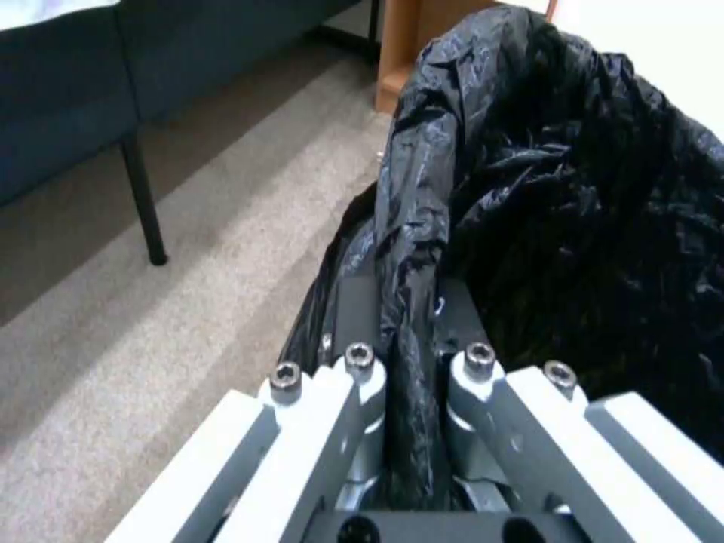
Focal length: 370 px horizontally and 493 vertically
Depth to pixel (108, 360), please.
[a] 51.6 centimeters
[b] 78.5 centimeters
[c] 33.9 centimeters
[a]
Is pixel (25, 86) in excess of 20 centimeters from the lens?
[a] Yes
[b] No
[a]
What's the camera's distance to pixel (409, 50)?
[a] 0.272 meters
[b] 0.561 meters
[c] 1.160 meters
[c]
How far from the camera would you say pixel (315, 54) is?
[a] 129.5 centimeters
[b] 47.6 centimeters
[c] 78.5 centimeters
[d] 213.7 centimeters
[a]
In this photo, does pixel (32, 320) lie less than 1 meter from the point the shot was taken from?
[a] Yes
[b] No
[a]
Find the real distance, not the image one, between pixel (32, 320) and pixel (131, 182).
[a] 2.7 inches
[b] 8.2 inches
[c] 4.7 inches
[b]
